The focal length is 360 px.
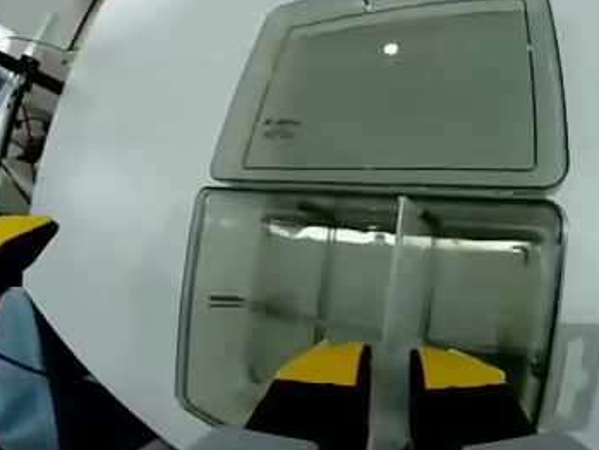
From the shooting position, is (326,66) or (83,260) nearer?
(326,66)

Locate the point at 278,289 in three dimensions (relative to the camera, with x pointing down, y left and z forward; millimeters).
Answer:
(35, 12, 196)

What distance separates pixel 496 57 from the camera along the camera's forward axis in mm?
126

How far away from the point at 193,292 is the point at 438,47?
0.167 metres

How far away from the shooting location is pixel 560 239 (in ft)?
0.285

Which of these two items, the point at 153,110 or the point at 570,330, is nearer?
the point at 570,330

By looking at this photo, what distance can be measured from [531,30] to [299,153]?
121 mm

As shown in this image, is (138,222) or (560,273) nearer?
(560,273)

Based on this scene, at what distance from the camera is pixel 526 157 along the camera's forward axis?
10.9 cm

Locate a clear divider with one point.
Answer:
[399, 263]

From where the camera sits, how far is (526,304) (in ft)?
0.409

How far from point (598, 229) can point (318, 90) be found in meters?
0.147

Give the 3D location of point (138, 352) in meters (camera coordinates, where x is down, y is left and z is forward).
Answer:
(0.108, 0.141, 0.273)

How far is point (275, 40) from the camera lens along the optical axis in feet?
0.647

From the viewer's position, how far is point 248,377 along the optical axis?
20.0 cm

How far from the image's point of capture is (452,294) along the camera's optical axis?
0.471 ft

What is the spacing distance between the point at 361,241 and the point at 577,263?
3.93 inches

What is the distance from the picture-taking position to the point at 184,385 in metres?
0.168
